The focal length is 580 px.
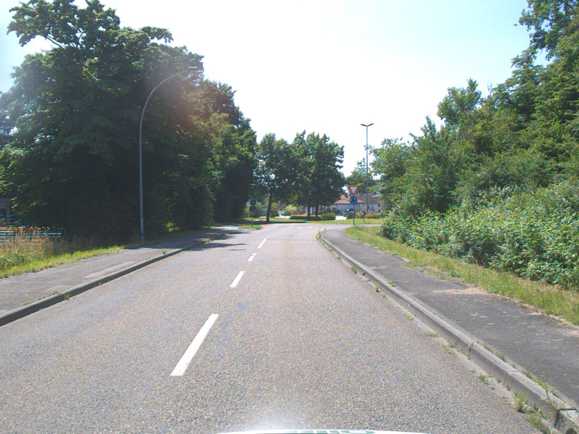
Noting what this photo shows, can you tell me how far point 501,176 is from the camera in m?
28.4

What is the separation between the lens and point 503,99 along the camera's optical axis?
40.1m

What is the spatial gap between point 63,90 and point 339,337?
84.4 ft

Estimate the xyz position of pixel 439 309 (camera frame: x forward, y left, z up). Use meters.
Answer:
(8.50, -2.19, -1.28)

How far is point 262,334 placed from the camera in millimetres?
7216

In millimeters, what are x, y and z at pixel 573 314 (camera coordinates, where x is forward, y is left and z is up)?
(7497, -3669, -1200)

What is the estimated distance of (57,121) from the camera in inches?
1085

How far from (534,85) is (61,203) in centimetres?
2855

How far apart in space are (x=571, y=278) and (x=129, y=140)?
21.7 metres

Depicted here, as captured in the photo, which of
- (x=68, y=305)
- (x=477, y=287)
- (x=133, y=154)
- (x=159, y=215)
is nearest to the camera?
(x=68, y=305)

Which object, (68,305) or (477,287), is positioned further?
(477,287)

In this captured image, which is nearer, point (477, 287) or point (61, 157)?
point (477, 287)

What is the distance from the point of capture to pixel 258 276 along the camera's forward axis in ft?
44.4

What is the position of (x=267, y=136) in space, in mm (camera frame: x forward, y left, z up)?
(71381, 2627, 9353)

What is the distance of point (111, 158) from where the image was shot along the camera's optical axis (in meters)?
27.5

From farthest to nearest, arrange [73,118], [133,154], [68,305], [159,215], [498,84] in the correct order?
1. [498,84]
2. [159,215]
3. [133,154]
4. [73,118]
5. [68,305]

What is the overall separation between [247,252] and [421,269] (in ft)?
28.8

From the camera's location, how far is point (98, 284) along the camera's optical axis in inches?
501

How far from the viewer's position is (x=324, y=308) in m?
9.08

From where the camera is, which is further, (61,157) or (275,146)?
(275,146)

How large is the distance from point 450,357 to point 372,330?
1520mm

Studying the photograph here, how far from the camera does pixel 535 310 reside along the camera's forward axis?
8.05m

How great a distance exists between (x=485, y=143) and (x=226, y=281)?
34.0 m
